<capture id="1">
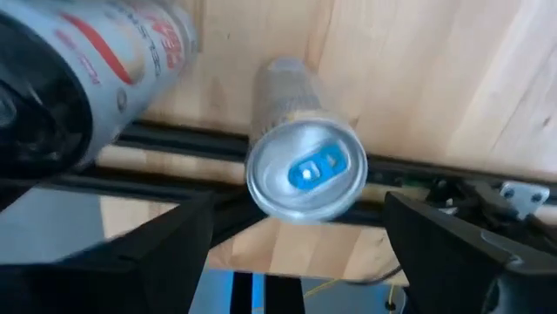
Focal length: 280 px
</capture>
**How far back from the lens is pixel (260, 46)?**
232 millimeters

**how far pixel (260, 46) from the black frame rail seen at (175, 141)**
108 millimeters

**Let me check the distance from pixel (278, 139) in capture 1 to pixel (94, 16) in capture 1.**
83 millimeters

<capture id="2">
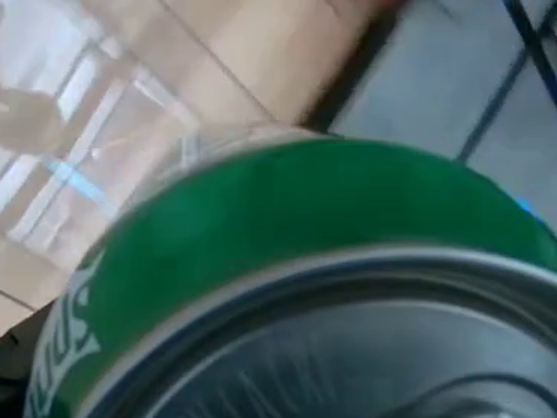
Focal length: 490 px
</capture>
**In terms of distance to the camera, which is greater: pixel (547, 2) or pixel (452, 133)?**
pixel (547, 2)

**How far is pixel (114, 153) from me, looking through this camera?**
342 millimeters

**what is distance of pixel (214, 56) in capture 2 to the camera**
376 millimeters

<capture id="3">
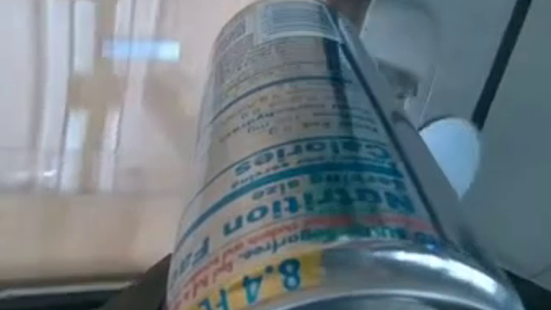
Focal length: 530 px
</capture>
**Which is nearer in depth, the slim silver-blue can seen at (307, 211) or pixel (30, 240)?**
the slim silver-blue can seen at (307, 211)

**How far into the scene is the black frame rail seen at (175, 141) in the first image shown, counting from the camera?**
245 millimeters

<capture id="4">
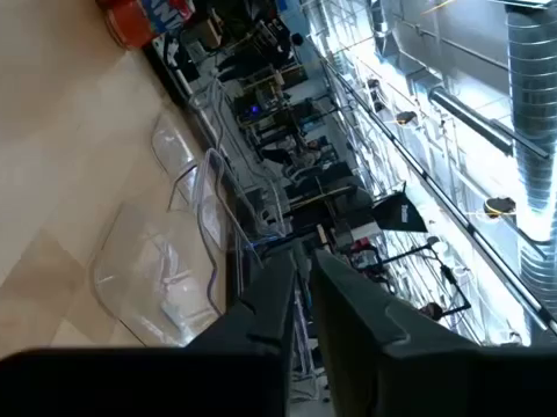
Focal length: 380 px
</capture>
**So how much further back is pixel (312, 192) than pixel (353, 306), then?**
3387 millimeters

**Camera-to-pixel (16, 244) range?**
236 millimeters

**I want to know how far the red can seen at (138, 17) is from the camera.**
564 millimeters

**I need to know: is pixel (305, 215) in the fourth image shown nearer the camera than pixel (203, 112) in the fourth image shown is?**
no

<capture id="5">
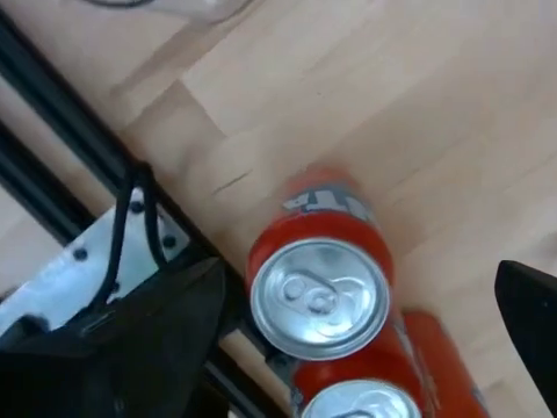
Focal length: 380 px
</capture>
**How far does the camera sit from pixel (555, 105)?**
229 millimeters

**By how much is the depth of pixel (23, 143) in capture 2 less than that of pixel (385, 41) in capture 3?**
81 millimeters

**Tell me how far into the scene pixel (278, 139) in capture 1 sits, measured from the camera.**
120 millimeters

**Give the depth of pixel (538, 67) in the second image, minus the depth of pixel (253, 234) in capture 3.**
2171 millimeters

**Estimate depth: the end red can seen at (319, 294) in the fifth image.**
142 millimeters

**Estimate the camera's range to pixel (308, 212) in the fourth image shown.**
3345 millimeters

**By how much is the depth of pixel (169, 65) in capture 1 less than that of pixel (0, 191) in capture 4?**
88 millimeters

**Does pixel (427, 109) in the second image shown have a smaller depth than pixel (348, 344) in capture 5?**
no

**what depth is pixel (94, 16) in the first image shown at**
104 millimeters

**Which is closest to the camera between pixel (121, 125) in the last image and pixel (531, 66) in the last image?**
pixel (531, 66) in the last image

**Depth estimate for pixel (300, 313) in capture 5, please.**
146 millimeters

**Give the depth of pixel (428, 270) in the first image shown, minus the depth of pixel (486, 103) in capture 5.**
-147 millimeters

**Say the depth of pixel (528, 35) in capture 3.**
1777 millimeters

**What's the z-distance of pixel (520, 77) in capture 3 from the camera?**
1839 millimeters

